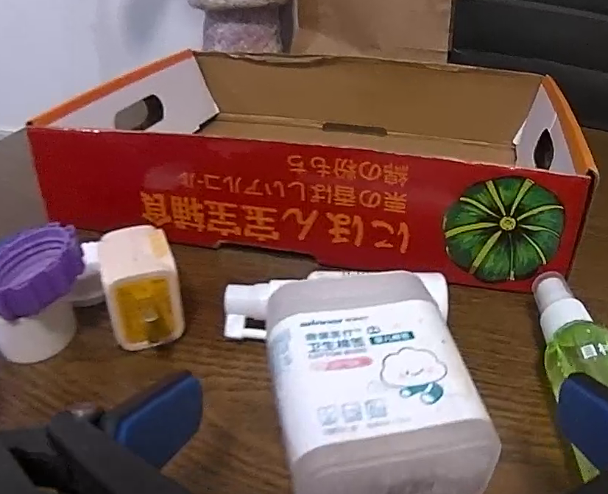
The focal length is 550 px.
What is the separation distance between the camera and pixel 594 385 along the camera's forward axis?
110mm

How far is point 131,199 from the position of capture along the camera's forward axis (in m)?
0.319

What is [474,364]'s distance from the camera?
231mm

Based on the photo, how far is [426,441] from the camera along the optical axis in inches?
5.88

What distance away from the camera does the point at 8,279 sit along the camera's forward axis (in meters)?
0.222

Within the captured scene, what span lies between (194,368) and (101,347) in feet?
0.168

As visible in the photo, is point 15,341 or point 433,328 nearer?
point 433,328

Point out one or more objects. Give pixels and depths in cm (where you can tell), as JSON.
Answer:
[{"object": "green spray bottle", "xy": [584, 349], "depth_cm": 19.1}, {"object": "red cardboard box", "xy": [308, 209], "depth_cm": 28.6}, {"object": "small white spray bottle", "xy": [252, 308]}, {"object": "white rectangular bottle", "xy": [374, 386], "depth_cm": 16.6}]

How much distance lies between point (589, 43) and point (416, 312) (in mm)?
470

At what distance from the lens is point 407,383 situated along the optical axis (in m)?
0.166

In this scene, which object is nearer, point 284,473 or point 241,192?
point 284,473

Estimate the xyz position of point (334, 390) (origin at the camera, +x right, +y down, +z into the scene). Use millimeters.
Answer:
(9, 44, 165)

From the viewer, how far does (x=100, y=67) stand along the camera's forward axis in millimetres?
915

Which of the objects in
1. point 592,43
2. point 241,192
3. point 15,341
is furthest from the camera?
point 592,43

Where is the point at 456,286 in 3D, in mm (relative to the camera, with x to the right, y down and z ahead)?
(81, 21, 283)

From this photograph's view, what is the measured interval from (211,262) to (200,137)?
0.072 m

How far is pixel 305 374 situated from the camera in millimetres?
172
